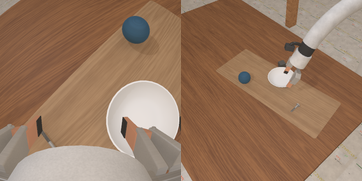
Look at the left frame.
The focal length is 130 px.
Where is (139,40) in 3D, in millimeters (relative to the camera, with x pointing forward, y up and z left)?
(272, 108, -109)

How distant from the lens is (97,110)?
0.910ft

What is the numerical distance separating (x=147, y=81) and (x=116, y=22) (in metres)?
0.19

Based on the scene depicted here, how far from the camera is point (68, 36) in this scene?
335mm

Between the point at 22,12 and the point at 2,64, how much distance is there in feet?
0.73

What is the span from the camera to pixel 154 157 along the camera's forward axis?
0.242 feet

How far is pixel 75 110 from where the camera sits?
282 mm

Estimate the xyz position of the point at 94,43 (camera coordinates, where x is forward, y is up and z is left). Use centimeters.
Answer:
(32.1, 11.7, -1.1)

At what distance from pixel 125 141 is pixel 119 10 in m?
0.35

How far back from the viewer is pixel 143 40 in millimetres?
273

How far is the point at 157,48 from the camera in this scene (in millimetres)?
301

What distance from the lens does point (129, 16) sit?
336mm

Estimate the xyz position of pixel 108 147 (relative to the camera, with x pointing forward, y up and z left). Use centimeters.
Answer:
(25.5, -11.6, -3.9)

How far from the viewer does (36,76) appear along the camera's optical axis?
12.36 inches

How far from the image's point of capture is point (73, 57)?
0.32 metres
